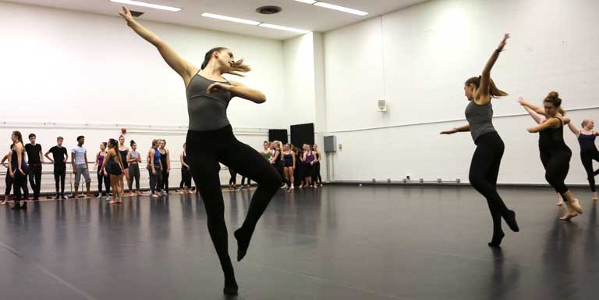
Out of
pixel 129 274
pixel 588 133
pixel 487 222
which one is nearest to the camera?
pixel 129 274

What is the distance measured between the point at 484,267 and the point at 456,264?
20 centimetres

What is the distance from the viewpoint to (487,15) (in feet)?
43.4

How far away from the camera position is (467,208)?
7.35 metres

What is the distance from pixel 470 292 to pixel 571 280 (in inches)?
28.2

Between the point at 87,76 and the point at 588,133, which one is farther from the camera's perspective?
the point at 87,76

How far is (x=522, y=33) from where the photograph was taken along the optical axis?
41.3 feet

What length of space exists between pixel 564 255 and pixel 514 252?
35cm

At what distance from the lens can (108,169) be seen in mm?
10969

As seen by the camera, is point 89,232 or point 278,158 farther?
point 278,158

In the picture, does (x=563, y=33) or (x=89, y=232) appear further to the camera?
(x=563, y=33)

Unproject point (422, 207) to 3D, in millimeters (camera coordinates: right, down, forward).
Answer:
(2014, 940, 7859)

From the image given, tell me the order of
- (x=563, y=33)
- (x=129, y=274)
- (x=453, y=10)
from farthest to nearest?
1. (x=453, y=10)
2. (x=563, y=33)
3. (x=129, y=274)

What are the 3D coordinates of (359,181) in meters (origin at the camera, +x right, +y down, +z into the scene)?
(2.12, 1.11, 16.84)

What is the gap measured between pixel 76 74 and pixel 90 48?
0.94 m

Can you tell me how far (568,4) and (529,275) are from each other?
10954mm

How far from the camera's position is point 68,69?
1447cm

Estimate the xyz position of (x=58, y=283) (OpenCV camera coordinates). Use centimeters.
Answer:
(-164, 90, 325)

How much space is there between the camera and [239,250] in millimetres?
3150

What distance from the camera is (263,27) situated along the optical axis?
1708 centimetres

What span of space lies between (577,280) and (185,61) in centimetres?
277

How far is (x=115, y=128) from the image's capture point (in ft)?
49.9

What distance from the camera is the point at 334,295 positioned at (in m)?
2.75
